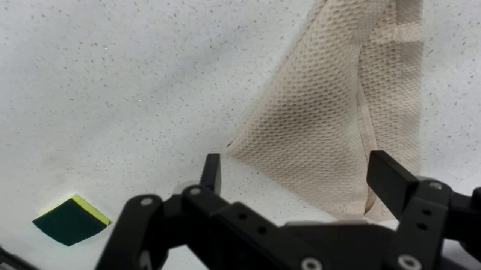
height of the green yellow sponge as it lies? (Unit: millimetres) As it sits, the green yellow sponge is 18 mm tall.
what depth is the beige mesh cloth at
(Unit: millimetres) The distance between the lens and the beige mesh cloth is 234 mm.
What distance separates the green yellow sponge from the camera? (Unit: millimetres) The range from the camera to the green yellow sponge is 417 mm.
